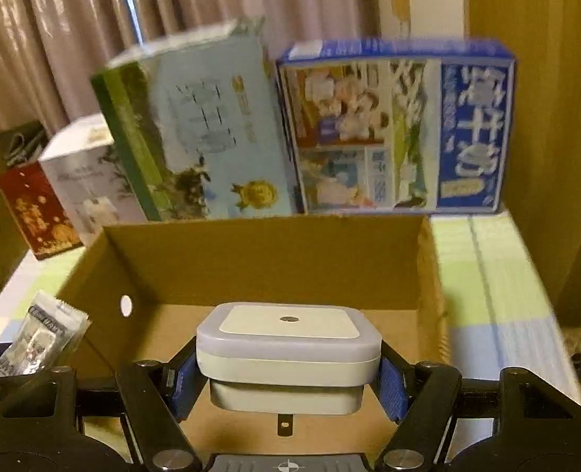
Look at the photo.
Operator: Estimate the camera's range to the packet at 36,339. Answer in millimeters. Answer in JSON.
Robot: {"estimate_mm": 179}
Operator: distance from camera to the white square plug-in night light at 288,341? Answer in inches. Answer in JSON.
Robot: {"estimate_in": 4.1}
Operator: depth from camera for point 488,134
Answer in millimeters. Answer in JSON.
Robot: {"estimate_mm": 424}
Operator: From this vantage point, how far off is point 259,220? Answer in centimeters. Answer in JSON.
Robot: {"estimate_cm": 35.3}
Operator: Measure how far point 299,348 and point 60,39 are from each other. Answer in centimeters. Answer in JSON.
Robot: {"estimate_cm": 157.9}
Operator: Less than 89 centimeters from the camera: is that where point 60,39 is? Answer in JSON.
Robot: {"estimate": false}
